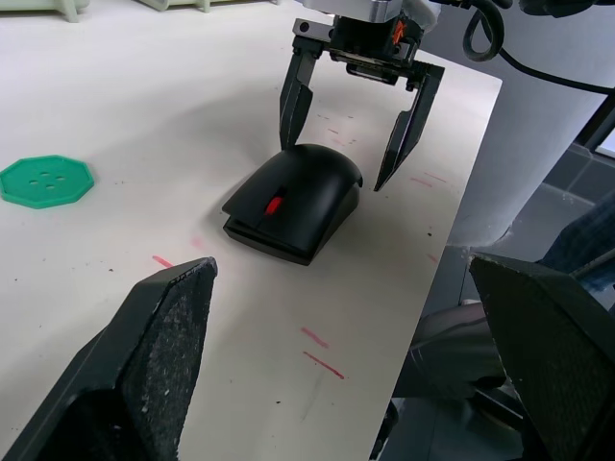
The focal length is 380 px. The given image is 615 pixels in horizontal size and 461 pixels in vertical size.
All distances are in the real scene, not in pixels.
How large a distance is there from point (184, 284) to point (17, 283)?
0.427 feet

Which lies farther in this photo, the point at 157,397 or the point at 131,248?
the point at 131,248

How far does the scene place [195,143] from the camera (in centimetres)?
28.5

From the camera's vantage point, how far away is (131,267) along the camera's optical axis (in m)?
0.18

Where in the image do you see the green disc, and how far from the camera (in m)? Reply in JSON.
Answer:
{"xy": [43, 181], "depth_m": 0.207}

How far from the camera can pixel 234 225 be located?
0.704 ft

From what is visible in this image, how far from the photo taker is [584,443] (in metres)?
0.06

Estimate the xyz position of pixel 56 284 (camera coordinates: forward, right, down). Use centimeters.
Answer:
(16.7, -11.4, 2.2)

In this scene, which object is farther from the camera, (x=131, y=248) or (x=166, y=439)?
(x=131, y=248)

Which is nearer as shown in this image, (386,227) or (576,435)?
(576,435)

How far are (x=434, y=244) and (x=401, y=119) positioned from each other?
0.290 feet

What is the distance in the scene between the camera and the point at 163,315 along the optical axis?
0.228ft

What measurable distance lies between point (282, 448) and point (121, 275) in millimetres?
108

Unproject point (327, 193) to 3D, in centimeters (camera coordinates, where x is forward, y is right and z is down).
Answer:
(23.1, 1.0, -2.5)

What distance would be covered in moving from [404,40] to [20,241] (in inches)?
9.38

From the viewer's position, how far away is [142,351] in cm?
6.1

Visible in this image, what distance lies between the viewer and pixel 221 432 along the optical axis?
14.0cm

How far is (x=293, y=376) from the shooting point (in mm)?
164
